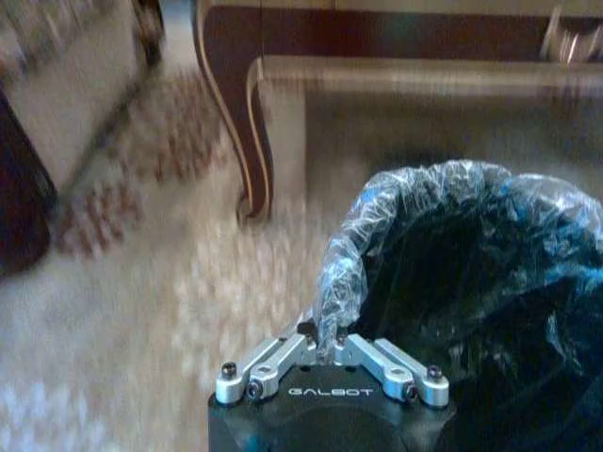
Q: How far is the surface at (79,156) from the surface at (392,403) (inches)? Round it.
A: 40 inches
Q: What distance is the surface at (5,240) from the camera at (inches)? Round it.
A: 24 inches
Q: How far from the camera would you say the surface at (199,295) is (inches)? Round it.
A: 26 inches
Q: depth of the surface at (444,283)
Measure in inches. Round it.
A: 10 inches
